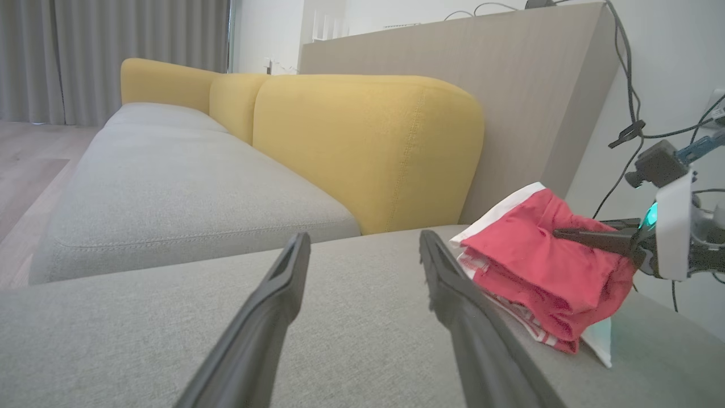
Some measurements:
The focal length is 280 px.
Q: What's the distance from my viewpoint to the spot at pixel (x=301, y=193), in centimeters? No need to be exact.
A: 67 cm.
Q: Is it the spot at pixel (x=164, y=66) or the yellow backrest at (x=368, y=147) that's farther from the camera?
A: The spot at pixel (x=164, y=66).
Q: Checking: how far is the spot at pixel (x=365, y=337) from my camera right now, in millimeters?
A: 231 mm.
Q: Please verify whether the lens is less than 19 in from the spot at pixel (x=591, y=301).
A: Yes.
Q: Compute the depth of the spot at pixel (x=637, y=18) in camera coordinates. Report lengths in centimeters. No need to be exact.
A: 69 cm.
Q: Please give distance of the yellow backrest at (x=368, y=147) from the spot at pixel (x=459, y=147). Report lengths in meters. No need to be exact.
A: 0.22 m.
